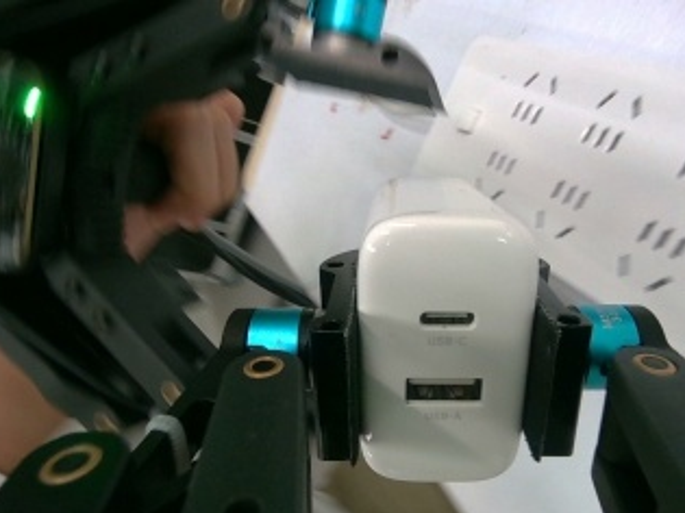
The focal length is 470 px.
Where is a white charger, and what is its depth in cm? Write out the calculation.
Position in the image: (446, 255)
Endpoints: (362, 329), (529, 329)
Size in the image = 529 - 362 = 167 px
True size ~ 3.0 cm
Distance = focal length * true size / size in the image = 470 * 3.0 / 167 = 8.4 cm
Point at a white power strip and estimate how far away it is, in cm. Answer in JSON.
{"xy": [664, 170], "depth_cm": 16.4}
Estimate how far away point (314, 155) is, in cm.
43.5
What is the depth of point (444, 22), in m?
0.32
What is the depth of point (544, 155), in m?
0.20
